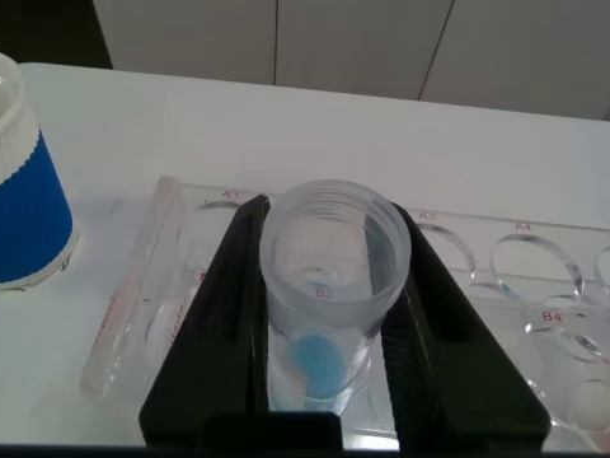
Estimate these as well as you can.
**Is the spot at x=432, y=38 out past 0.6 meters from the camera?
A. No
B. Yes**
B.

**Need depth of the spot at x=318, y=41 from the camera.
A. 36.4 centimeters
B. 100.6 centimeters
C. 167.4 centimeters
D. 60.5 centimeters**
B.

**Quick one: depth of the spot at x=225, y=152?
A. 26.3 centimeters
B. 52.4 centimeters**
A.

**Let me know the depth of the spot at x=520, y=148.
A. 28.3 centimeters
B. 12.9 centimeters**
A.

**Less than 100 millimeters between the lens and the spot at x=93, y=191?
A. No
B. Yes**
A.

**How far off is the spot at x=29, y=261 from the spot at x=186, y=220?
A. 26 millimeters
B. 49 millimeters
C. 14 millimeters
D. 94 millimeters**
D.

